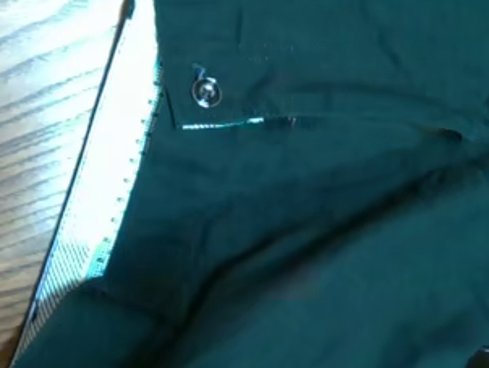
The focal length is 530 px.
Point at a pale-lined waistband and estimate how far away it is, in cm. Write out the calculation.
Position in the image: (102, 193)
Opposite edges: (77, 163), (133, 181)
Span in pixels = √((133 - 77)² + (181 - 163)²) = 59 px
True span ≈ 2.8 cm
Distance = focal length × true span / span in pixels = 530 × 2.8 / 59 = 25.2 cm
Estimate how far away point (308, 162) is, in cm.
28.7
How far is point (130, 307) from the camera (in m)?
0.259
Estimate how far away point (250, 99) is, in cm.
27.6
